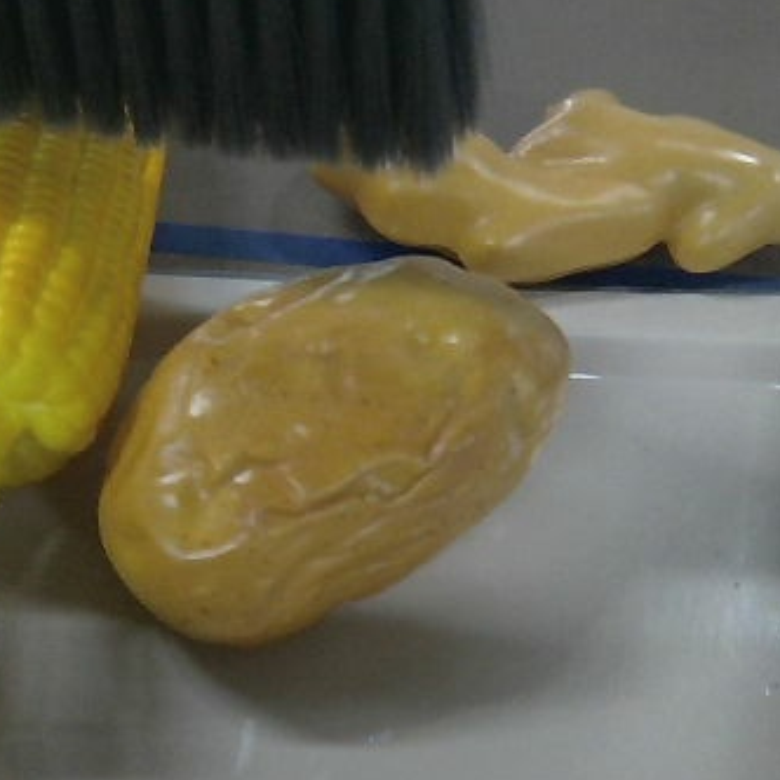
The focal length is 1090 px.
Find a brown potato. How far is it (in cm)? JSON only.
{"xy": [339, 421], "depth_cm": 19.1}
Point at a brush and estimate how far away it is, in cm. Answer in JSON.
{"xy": [24, 45], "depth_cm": 19.2}
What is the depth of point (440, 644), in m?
0.226
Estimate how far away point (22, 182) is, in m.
0.215
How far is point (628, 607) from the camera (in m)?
0.230
